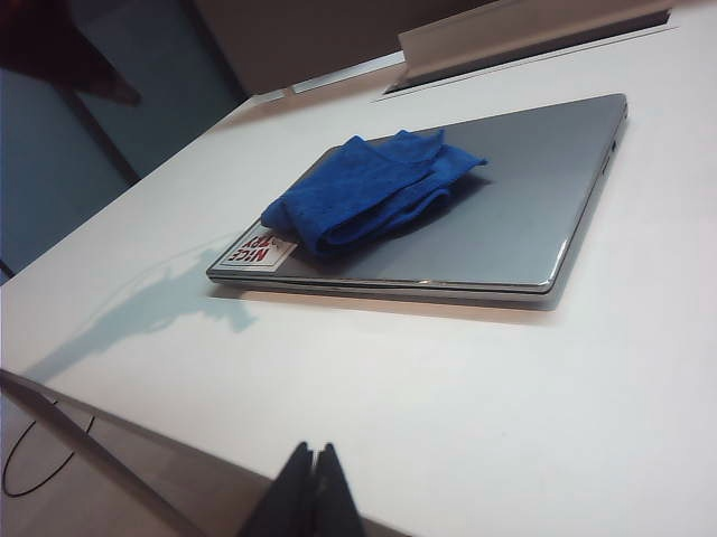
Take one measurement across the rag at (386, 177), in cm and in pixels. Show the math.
True size ≈ 15.6 cm
Opposite edges: (290, 236), (445, 142)
Size in pixels = √((445 − 290)² + (236 − 142)²) = 181 px
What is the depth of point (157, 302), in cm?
50.9
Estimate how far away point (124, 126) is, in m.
2.118
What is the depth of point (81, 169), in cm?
203.2
